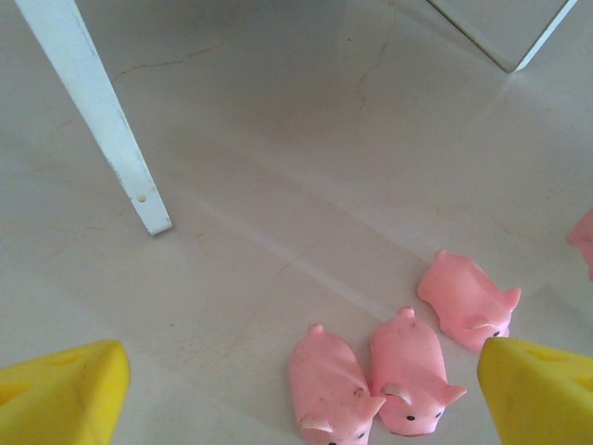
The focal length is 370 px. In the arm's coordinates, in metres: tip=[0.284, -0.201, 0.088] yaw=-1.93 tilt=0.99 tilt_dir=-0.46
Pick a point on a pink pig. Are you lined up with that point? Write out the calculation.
Pink pig: pixel (336, 408)
Spot straight below the gripper: (279, 389)
Offset right in the picture ≈ 0.018 m
Offset up in the picture ≈ -0.009 m
Picture right, in the arm's axes = (cos(yaw), sin(yaw)) = (cos(-1.93), sin(-1.93)) = (-0.352, -0.936)
Picture up, in the arm's axes = (-sin(yaw), cos(yaw)) = (0.936, -0.352)
Move = offset right × picture right + offset up × picture up = 0.018 × (-0.352, -0.936) + (-0.009) × (0.936, -0.352) = (-0.015, -0.014) m
New position = tip + move = (0.284, -0.201) + (-0.015, -0.014) = (0.269, -0.215) m
Length of the move = √((-0.015)² + (-0.014)²) = 0.021 m
Lined up (within 0.02 m)? 0.021 ≥ 0.02, so no
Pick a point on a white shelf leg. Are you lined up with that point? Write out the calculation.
White shelf leg: pixel (56, 23)
Spot straight below the gripper: (279, 389)
Offset right in the picture ≈ -0.065 m
Offset up in the picture ≈ 0.068 m
Picture right, in the arm's axes = (cos(yaw), sin(yaw)) = (cos(-1.93), sin(-1.93)) = (-0.352, -0.936)
Picture up, in the arm's axes = (-sin(yaw), cos(yaw)) = (0.936, -0.352)
Move = offset right × picture right + offset up × picture up = -0.065 × (-0.352, -0.936) + 0.068 × (0.936, -0.352) = (0.087, 0.037) m
New position = tip + move = (0.284, -0.201) + (0.087, 0.037) = (0.371, -0.164) m
Length of the move = √(0.087² + 0.037²) = 0.095 m
Lined up (within 0.02 m)? 0.095 ≥ 0.02, so no
